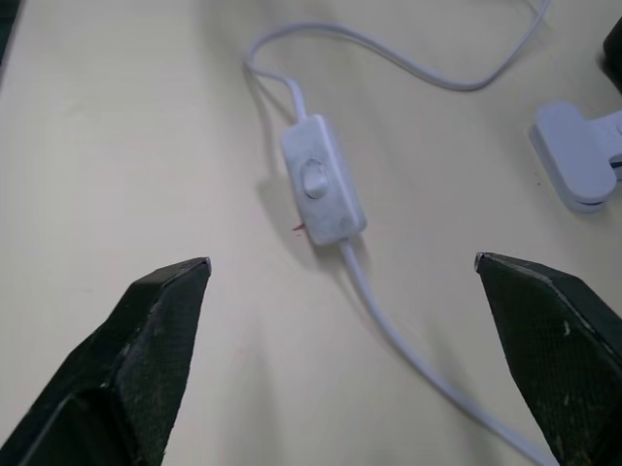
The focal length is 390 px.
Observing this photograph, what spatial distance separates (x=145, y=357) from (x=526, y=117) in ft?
0.93

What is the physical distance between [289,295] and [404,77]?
17.8 centimetres

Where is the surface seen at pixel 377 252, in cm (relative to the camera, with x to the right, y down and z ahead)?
(3.8, 1.1, 20.5)

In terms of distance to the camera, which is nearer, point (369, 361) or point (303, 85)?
point (369, 361)

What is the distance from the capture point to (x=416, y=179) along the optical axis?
0.750 feet

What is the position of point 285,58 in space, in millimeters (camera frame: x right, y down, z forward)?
(-15, -122, 268)

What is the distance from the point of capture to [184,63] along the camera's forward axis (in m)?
0.26

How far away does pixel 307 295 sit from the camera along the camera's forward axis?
0.19m

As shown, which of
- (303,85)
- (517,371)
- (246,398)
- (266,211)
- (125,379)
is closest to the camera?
(125,379)

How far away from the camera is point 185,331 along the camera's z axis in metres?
0.08

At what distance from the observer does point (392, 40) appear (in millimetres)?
283

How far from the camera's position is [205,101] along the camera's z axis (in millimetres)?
245

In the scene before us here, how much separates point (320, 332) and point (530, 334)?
0.12 m

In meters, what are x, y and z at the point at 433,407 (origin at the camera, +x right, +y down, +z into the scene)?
(0.058, 0.079, 0.171)

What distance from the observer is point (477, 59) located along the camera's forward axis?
28.2 cm

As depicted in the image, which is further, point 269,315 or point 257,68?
point 257,68

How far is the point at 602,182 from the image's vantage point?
0.747 ft

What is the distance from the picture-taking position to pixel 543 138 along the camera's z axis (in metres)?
0.24

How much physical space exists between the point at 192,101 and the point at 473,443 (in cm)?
24.1

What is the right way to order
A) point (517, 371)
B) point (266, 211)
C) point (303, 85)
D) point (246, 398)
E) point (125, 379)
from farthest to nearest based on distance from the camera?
point (303, 85)
point (266, 211)
point (246, 398)
point (517, 371)
point (125, 379)

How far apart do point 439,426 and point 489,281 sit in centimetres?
10.4

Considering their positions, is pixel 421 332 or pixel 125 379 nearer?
pixel 125 379

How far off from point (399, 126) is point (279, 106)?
79 mm
